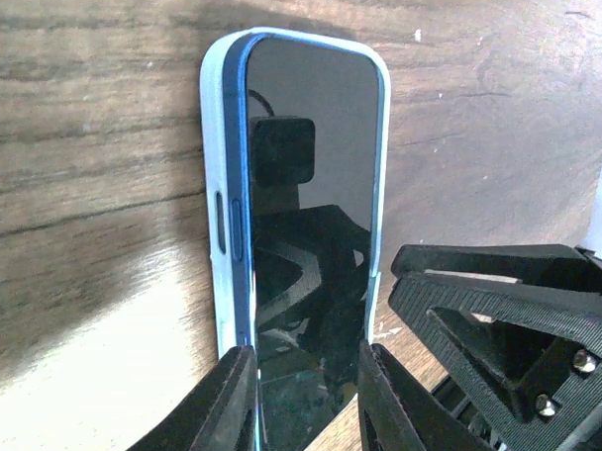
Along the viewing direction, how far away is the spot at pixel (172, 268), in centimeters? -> Estimated at 11.6 cm.
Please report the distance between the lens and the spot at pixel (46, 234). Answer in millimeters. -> The spot at pixel (46, 234) sits about 92 mm away.
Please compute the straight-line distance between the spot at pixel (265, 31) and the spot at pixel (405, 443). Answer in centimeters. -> Straight line: 10.4 cm.
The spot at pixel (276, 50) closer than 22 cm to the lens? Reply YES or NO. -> YES
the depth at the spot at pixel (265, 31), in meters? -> 0.108 m, roughly.
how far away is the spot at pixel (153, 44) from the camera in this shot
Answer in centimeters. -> I'd estimate 9.9 cm.
